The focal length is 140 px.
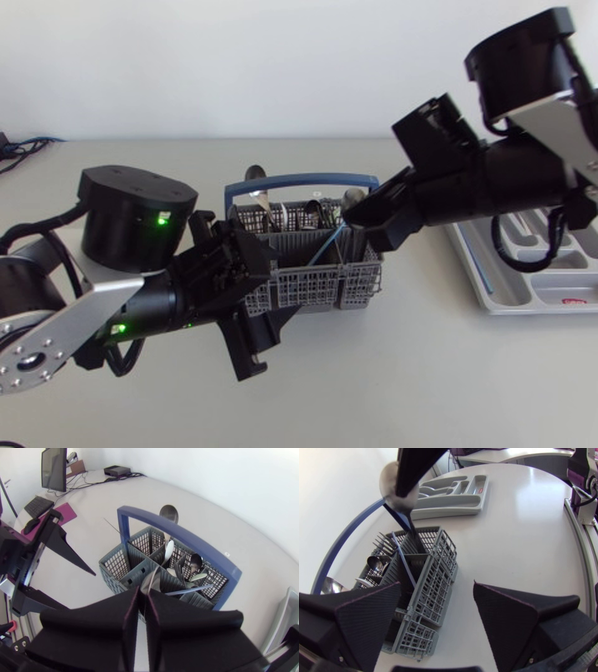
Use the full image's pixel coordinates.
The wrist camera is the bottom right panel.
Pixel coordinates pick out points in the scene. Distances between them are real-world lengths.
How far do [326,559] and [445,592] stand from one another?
0.639ft

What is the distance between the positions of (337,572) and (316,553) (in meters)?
0.15

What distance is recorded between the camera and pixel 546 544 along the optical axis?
275 millimetres

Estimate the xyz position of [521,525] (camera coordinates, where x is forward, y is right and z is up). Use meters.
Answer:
(0.336, 0.199, 0.088)

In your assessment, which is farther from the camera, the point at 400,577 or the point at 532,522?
the point at 532,522

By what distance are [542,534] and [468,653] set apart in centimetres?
31.0

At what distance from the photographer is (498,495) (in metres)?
0.45

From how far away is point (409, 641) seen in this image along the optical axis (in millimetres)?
155

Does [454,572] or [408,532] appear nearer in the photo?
[408,532]

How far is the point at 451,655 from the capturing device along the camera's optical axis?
0.695 feet

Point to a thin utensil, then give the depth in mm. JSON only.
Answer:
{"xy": [403, 557], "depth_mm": 240}

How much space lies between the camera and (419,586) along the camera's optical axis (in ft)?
0.59

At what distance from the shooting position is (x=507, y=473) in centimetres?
55.4

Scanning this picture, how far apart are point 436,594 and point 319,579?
16.9 centimetres

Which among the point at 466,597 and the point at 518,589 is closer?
the point at 518,589

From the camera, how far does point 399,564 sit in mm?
245

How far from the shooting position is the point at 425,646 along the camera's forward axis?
0.607 ft

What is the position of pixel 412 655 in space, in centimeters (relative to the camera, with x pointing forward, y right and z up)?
(16.6, -4.9, -13.9)
